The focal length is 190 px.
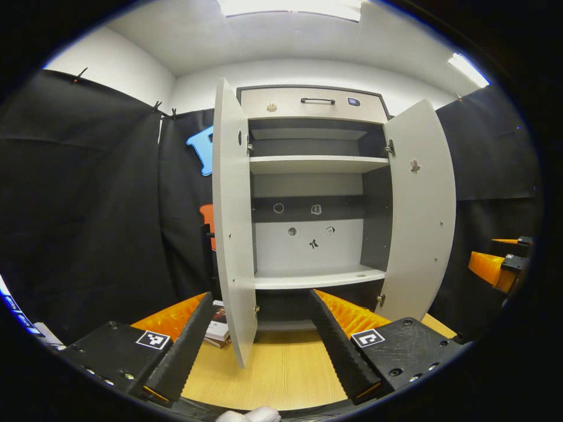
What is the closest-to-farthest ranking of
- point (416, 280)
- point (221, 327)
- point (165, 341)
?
1. point (165, 341)
2. point (416, 280)
3. point (221, 327)

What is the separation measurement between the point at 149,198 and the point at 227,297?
797mm

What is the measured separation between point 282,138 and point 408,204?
568 millimetres

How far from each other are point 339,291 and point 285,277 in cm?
27.0

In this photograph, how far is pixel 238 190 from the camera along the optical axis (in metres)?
0.39

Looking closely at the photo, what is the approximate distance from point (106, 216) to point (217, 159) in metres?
0.73

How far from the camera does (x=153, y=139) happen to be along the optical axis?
780mm

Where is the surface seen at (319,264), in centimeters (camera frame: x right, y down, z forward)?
(17.2, 26.5, 78.1)

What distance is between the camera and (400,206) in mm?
477

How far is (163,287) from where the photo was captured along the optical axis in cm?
78.4

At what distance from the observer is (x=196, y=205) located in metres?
0.89

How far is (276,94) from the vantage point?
19.12 inches

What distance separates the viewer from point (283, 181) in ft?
2.49

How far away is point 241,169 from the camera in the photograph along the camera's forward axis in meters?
0.42

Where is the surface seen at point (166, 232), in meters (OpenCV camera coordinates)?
(-0.604, 0.132, 0.854)

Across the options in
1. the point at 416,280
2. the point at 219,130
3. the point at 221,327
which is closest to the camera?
the point at 219,130

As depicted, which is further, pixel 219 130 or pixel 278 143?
pixel 278 143

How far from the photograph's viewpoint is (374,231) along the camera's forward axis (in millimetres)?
653

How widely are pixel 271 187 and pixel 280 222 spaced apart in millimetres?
169

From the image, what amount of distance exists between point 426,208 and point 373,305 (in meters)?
0.44

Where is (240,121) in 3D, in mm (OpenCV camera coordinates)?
(-96, -250, 404)

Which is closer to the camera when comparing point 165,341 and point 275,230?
point 165,341

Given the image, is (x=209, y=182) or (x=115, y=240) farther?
(x=209, y=182)
